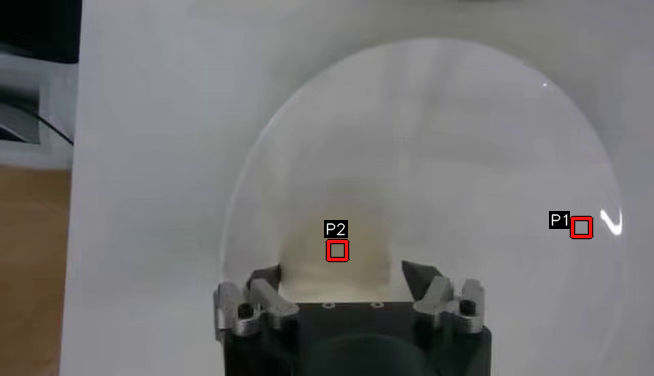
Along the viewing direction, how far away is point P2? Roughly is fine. around 25 cm
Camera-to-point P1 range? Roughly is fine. around 27 cm
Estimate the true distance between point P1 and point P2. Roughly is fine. around 20 cm
